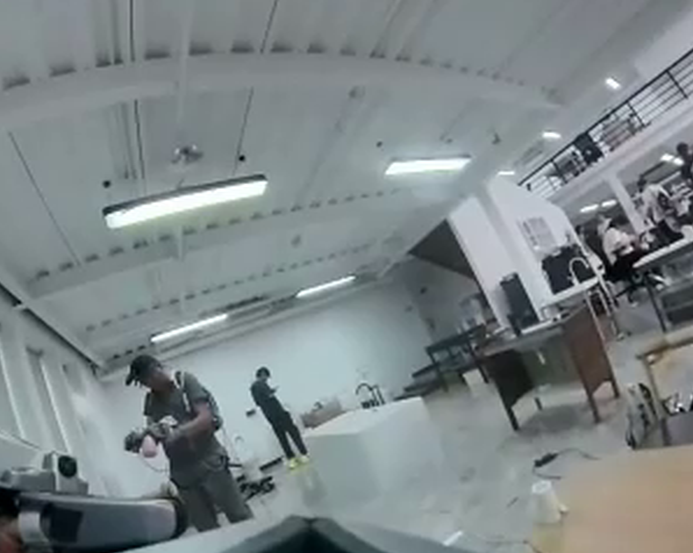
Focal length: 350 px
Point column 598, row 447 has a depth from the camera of 68.2 in.
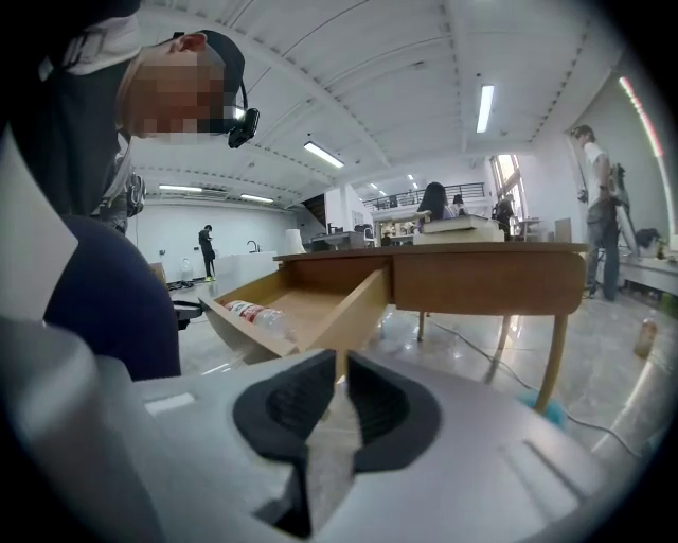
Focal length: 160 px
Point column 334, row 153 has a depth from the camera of 132.9 in.
